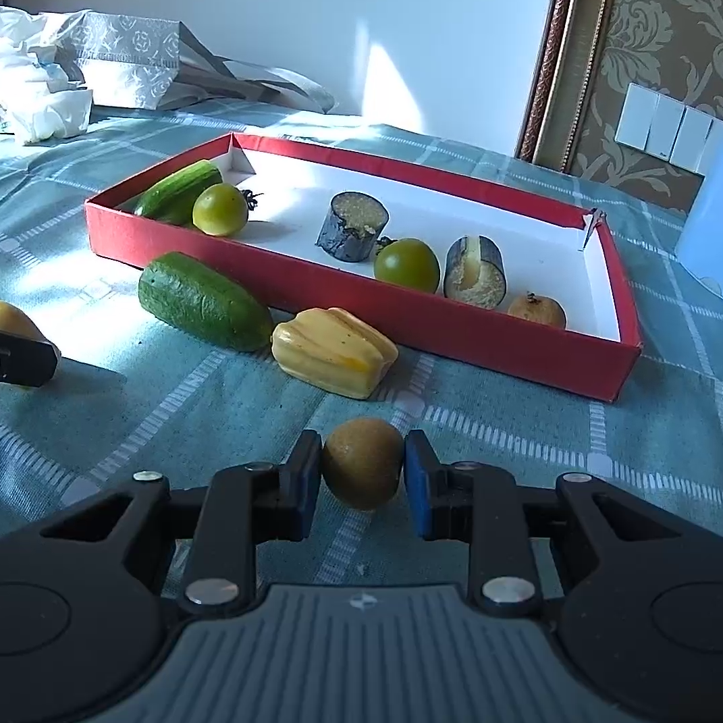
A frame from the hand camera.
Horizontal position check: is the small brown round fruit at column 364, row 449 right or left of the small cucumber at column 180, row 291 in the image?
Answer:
right
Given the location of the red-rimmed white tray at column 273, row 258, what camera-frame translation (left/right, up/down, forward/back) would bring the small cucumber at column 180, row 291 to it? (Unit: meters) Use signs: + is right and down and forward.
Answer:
(0.040, -0.017, 0.020)
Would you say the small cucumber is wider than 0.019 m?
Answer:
yes
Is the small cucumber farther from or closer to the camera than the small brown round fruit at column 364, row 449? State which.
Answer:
farther
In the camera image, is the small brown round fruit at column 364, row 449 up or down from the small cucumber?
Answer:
down
